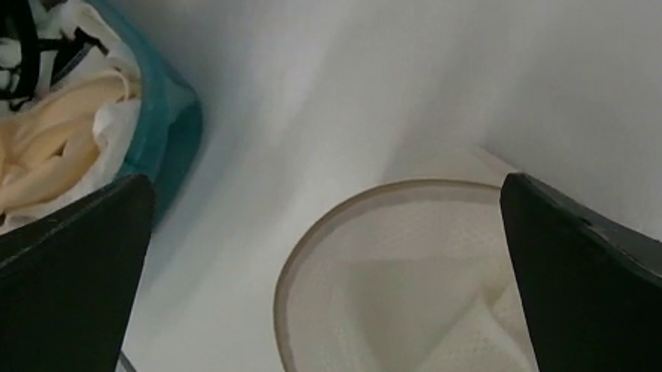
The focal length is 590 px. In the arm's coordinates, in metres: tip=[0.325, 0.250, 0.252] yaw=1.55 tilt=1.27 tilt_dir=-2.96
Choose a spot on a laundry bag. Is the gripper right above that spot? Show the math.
Laundry bag: at (406, 348)
Where the gripper would land: (543, 257)
Offset right in the image: about -0.090 m
Offset up in the image: about -0.052 m
Image right, in the arm's axes = (cos(yaw), sin(yaw)) = (cos(1.55), sin(1.55)) = (0.021, 1.000)
Image up, in the arm's axes = (-sin(yaw), cos(yaw)) = (-1.000, 0.021)
Move = offset right * image right + offset up * image up = -0.090 * (0.021, 1.000) + (-0.052) * (-1.000, 0.021) = (0.050, -0.091) m
Goal = tip + move = (0.325, 0.250) + (0.050, -0.091) = (0.375, 0.159) m
Length of the move = sqrt(0.050^2 + (-0.091)^2) = 0.104 m
Lined up (within 0.02 m)? 0.104 >= 0.02, so no
